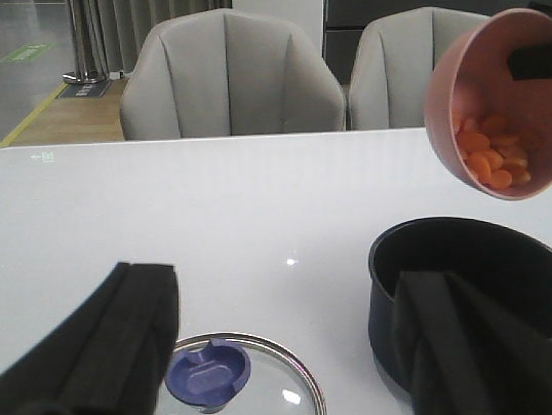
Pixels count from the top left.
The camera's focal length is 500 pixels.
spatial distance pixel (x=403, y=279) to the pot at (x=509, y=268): 40.7 centimetres
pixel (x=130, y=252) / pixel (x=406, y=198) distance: 37.8 centimetres
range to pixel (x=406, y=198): 71.0 centimetres
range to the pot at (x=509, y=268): 46.8 centimetres
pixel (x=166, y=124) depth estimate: 109.5 centimetres
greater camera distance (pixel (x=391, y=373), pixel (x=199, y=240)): Pixel (x=199, y=240)
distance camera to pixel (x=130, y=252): 60.2 centimetres
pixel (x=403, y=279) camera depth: 10.9 centimetres
